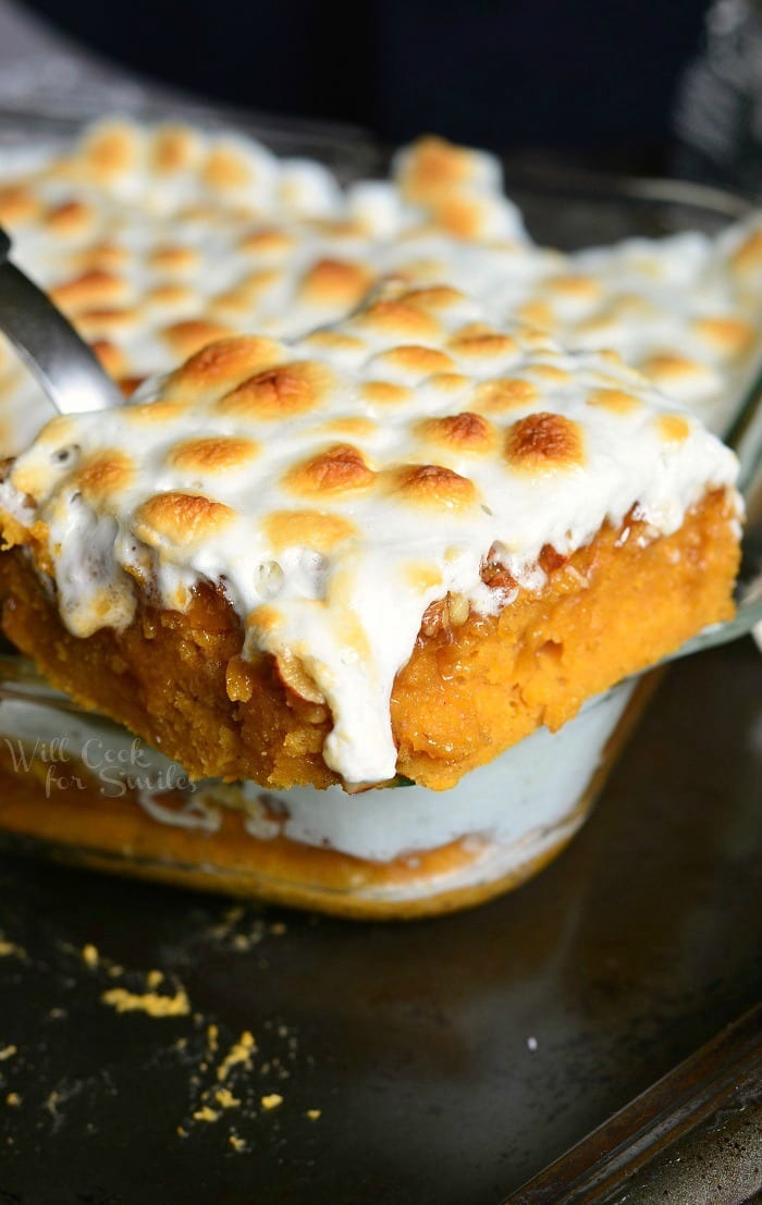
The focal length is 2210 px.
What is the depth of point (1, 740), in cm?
38.1
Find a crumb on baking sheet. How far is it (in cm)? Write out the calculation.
Location: (147, 1001)
Opposite edges: (101, 998), (189, 1006)
Size in pixels = √((189 - 101)² + (1006 - 998)²) = 88 px
Real size ≈ 1.5 cm
Depth = focal length · real size / size in pixels = 2210 · 1.5 / 88 = 37.7 cm
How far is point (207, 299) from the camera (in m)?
0.459
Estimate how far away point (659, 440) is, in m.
0.364
